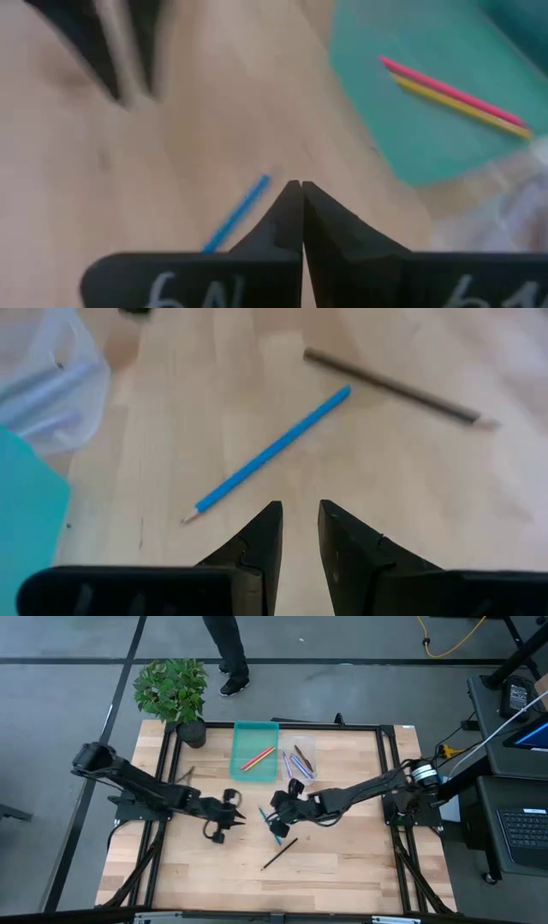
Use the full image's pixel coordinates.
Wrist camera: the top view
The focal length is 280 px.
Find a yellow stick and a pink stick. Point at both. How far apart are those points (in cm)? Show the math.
Yellow stick: pixel (456, 104), depth ≈ 28.9 cm
Pink stick: pixel (449, 89), depth ≈ 29.3 cm
Difference across the image ≈ 1.8 cm
Depth difference = 29.3 - 28.9 = 0.4 cm
Straight-line distance = √(difference across the image² + depth difference²) = √(1.8² + 0.4²) = 1.8 cm
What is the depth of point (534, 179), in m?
0.267
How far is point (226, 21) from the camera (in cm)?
30.8
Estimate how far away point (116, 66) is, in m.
0.166
